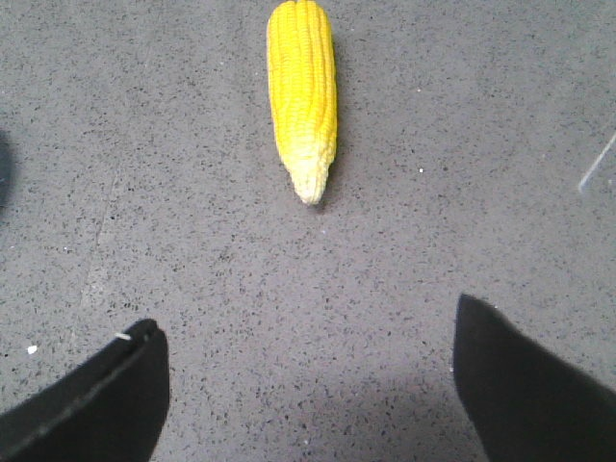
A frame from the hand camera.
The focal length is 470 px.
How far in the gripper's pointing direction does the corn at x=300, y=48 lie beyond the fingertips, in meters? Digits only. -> 0.267
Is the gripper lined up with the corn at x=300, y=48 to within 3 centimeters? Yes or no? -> no
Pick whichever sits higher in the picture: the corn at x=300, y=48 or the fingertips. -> the corn at x=300, y=48
